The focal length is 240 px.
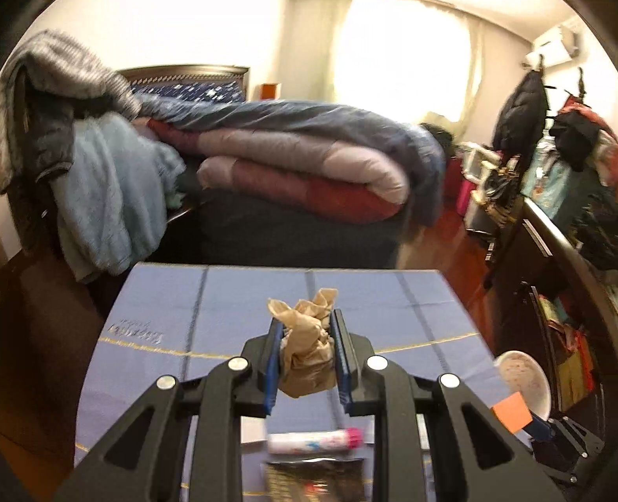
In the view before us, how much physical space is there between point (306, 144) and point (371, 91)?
2.717 m

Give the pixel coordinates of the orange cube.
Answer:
(512, 411)

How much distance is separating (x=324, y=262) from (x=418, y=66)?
290.9cm

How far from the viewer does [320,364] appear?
99 millimetres

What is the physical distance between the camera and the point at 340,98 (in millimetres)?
2633

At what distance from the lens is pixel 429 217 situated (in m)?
0.492

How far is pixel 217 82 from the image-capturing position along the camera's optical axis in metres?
1.926

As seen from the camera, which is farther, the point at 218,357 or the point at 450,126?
the point at 450,126

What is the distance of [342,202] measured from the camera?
49.5cm

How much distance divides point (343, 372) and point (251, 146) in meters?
0.577

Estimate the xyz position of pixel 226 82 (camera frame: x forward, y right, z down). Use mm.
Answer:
(2023, -891, -1823)

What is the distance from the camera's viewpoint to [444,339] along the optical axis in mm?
306

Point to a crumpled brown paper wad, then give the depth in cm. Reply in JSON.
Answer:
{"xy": [306, 352], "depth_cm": 9.4}

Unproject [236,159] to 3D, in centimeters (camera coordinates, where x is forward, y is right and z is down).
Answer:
(58.3, -19.1, -24.2)

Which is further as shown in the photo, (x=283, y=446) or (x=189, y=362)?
(x=189, y=362)

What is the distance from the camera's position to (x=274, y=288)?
0.356 m

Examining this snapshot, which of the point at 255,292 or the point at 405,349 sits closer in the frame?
the point at 405,349

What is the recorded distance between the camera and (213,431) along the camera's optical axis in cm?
4.2

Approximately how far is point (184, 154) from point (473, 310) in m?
1.521

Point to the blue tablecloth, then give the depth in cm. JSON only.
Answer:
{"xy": [159, 302], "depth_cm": 29.5}
